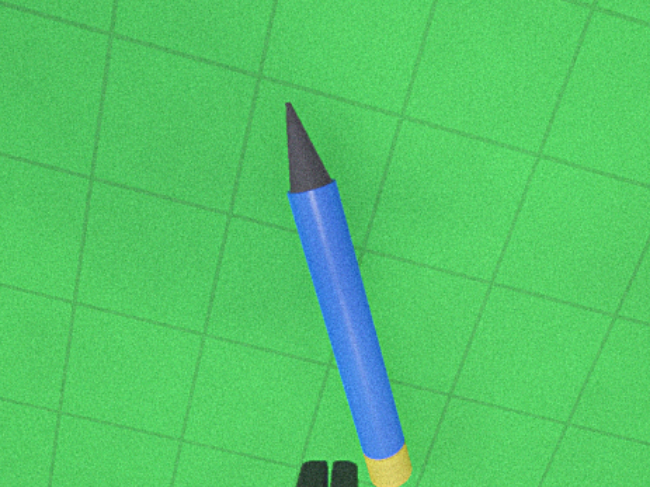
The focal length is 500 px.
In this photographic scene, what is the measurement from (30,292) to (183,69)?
3.76 inches

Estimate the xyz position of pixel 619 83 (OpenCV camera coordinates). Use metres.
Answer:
(0.091, -0.049, 0.143)

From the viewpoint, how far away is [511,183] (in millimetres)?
156

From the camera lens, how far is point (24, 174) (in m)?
0.168

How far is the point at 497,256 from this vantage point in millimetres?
164

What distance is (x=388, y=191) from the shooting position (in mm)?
160

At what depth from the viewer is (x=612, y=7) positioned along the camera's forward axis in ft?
0.448

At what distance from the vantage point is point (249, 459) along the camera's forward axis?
0.197 m

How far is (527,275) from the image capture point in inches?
6.50

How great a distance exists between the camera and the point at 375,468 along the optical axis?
17.6 cm

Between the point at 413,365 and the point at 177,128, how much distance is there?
0.375 feet

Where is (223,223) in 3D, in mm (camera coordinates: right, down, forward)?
(-33, -7, 168)

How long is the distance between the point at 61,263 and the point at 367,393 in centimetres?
11.3
